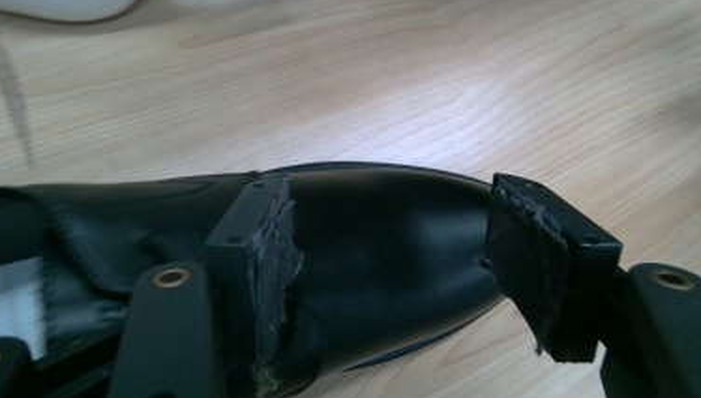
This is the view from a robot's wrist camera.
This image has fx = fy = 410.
please estimate depth for pixel (553, 4)
(Unit: meters) Number only.
0.301

Please report the distance between the lens and pixel (40, 367). (Unit: meters) Number only.
0.062

Which has more distance from the camera: pixel (149, 149) or pixel (473, 0)?
pixel (473, 0)

Estimate the camera's range to pixel (109, 61). (Unit: meters) Number only.
0.222

From the camera, how far is pixel (533, 372)? (Unit: meters) Number only.
0.214

Are the camera and pixel (8, 181) separated by more than 0.38 m?
No

Say how far pixel (40, 367) is from pixel (533, 372). (Unit: meters) Number only.
0.220

Distance from pixel (109, 61) to pixel (473, 0)? (Unit: meters) Number only.
0.238

